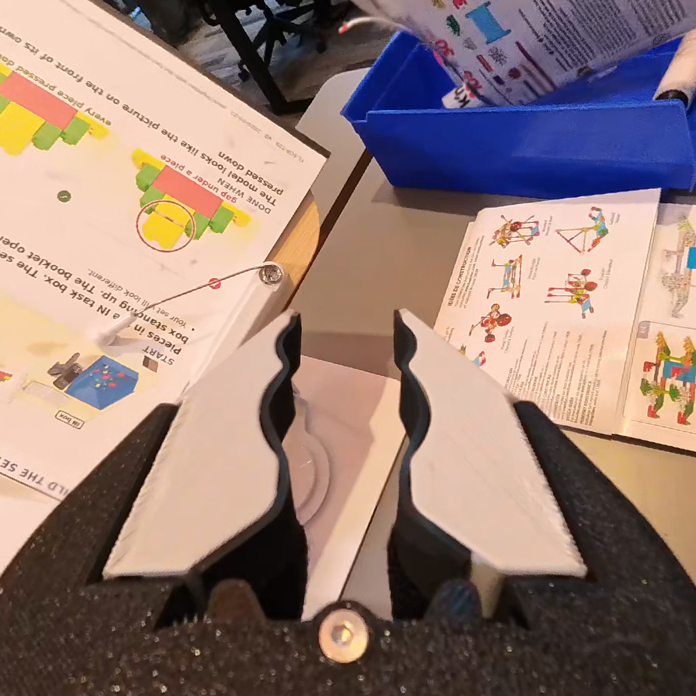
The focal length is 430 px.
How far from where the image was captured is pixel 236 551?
0.06 meters

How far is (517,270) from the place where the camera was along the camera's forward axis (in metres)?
0.36

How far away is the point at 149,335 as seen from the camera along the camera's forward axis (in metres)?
0.23

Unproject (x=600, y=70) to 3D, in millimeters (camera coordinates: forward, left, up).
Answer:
(346, -200, 219)

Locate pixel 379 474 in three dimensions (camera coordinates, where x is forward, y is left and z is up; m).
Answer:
(0.333, -0.025, -0.100)

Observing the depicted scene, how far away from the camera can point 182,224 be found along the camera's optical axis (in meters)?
0.24

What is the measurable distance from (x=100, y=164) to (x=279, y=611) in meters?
0.30

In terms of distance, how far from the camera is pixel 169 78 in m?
0.25

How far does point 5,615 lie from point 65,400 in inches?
7.13

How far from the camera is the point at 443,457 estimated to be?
0.260ft

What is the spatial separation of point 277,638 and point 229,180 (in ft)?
0.81

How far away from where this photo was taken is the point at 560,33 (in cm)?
31.3

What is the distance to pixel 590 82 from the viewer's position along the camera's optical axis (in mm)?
434

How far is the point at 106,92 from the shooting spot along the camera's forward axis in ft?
0.79

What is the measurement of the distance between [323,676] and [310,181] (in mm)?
256

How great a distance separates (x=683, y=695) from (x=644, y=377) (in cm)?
28.6

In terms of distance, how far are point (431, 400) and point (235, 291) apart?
173mm

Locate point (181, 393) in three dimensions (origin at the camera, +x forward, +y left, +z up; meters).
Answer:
(0.225, 0.087, -0.025)
